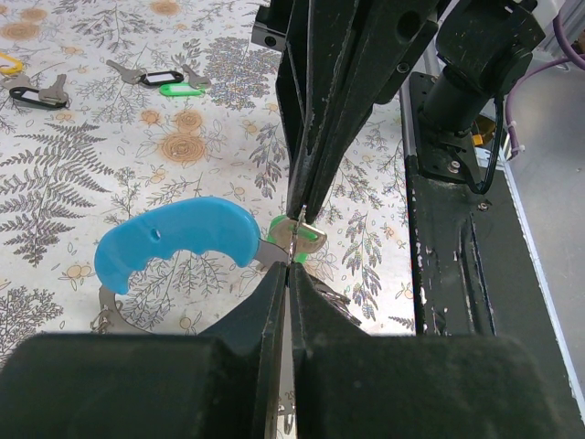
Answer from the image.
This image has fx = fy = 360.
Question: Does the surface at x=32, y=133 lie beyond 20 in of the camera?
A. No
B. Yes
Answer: A. No

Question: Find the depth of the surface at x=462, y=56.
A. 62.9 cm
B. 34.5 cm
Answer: B. 34.5 cm

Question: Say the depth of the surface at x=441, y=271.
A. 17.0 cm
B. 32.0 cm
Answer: B. 32.0 cm

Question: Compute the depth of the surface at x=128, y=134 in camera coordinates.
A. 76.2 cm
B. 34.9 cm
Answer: B. 34.9 cm

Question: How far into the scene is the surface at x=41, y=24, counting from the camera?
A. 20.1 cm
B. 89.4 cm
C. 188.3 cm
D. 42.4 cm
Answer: D. 42.4 cm

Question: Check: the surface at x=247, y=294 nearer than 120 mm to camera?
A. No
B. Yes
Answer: A. No

